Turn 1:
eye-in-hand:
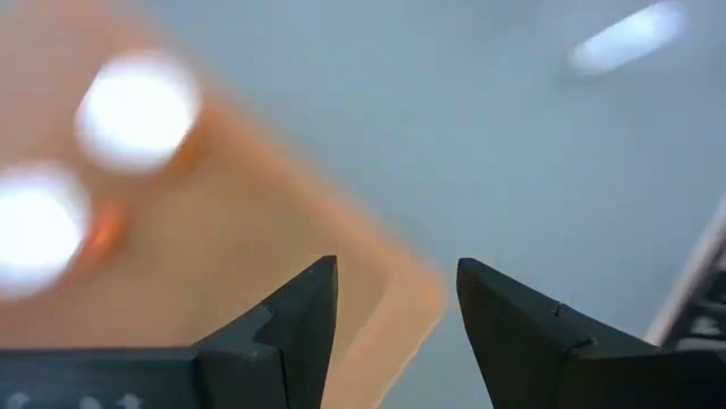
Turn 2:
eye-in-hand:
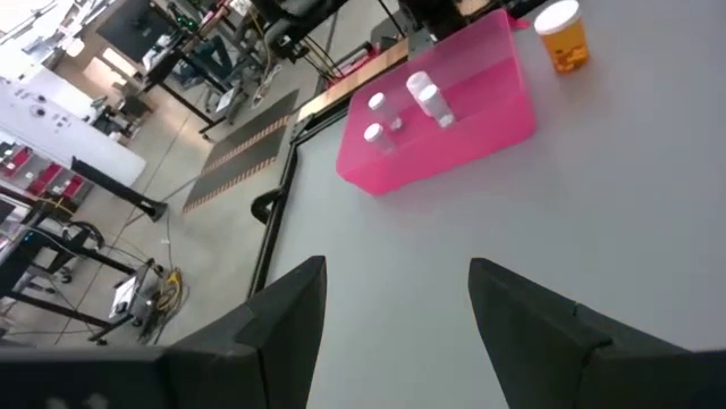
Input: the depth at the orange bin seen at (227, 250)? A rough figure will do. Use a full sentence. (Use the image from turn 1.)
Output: The orange bin seen at (227, 250) lies at roughly 24 cm from the camera.
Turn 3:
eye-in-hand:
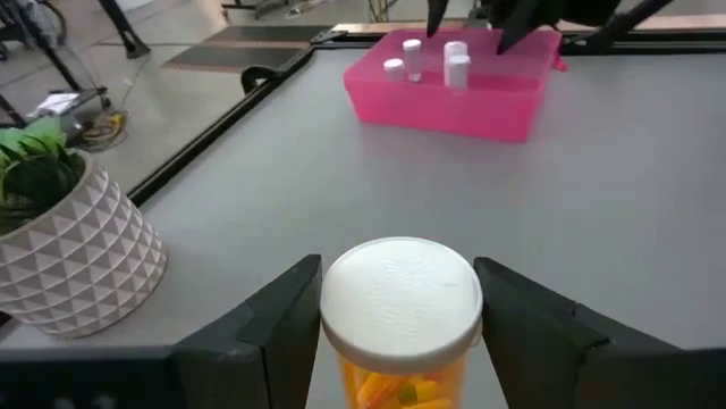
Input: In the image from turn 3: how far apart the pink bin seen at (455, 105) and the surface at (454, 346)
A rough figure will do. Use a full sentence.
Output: Going straight from the pink bin seen at (455, 105) to the surface at (454, 346) covers 39 cm.
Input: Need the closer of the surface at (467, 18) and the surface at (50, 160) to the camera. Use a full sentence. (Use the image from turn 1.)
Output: Between the surface at (467, 18) and the surface at (50, 160), the one that comes first in depth is the surface at (50, 160).
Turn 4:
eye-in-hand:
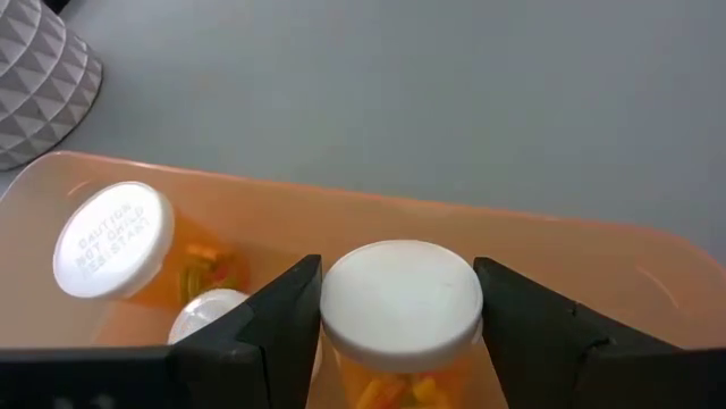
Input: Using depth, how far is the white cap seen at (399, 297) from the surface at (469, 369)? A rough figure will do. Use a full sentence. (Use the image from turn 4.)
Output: As the crow flies, the white cap seen at (399, 297) to the surface at (469, 369) is 7 cm.
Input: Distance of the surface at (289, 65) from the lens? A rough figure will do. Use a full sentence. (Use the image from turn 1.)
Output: Seen from the camera, the surface at (289, 65) lies at a depth of 26 cm.
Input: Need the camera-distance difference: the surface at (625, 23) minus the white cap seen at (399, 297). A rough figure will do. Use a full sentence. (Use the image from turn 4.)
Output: Along the optical axis, the surface at (625, 23) is offset behind the white cap seen at (399, 297) by 10 cm.
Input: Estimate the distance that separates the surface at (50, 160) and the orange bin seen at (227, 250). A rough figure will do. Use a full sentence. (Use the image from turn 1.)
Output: The straight-line distance between the surface at (50, 160) and the orange bin seen at (227, 250) is 12 cm.
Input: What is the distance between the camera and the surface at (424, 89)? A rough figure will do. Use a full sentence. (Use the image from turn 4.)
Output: Seen from the camera, the surface at (424, 89) lies at a depth of 21 cm.
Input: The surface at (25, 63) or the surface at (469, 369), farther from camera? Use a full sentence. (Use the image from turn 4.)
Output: Given the surface at (25, 63) and the surface at (469, 369), the farther one from the lens is the surface at (25, 63).
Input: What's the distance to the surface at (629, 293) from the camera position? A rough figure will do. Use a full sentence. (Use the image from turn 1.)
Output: Looking through the camera, the surface at (629, 293) is about 34 cm away.
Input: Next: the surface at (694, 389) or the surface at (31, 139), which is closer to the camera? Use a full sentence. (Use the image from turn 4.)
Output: Of the surface at (31, 139) and the surface at (694, 389), the one nearer the lens is the surface at (694, 389).
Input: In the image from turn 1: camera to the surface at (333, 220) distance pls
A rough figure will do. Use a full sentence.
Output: The estimated depth of the surface at (333, 220) from the camera is 26 cm.
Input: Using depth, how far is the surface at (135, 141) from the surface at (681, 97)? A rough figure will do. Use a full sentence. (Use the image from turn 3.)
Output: Between the surface at (135, 141) and the surface at (681, 97), the distance is 276 cm.
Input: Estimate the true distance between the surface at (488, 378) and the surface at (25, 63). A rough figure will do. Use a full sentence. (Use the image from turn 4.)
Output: The 3D distance between the surface at (488, 378) and the surface at (25, 63) comes to 33 cm.
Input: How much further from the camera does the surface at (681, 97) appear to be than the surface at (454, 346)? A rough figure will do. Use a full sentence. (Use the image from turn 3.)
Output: The distance from the camera to the surface at (681, 97) exceeds that to the surface at (454, 346) by 36 cm.
